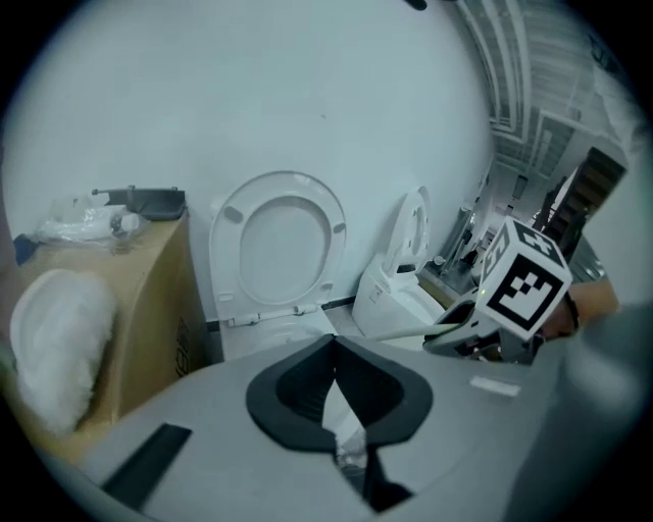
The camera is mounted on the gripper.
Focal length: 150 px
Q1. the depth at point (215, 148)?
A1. I'd estimate 34.4cm.

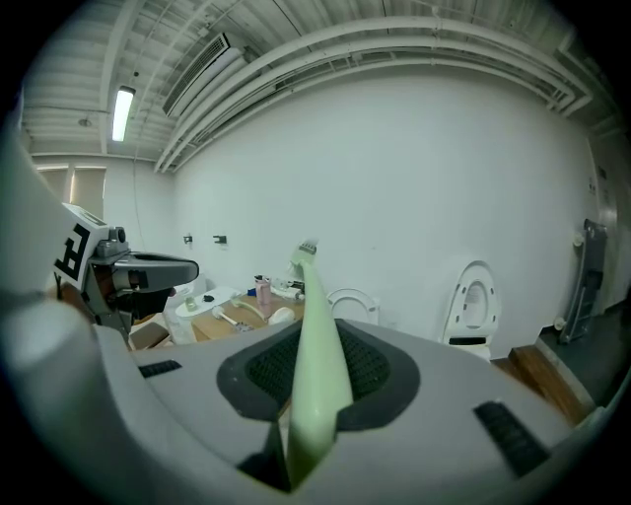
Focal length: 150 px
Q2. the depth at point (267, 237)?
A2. I'd estimate 144.8cm.

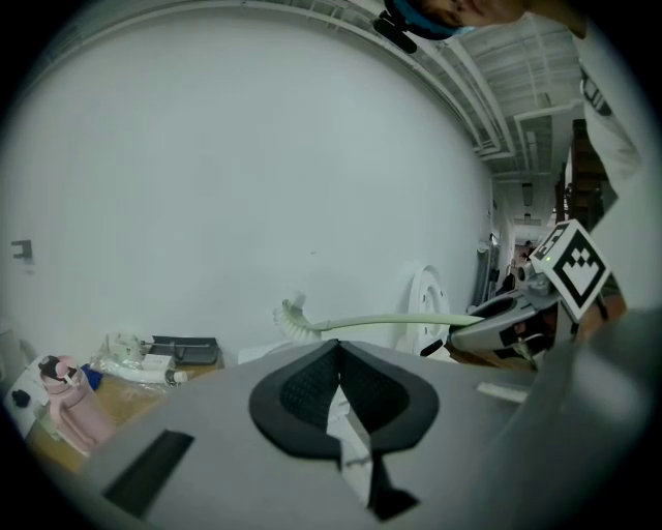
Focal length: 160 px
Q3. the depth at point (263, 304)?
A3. I'd estimate 58.5cm.

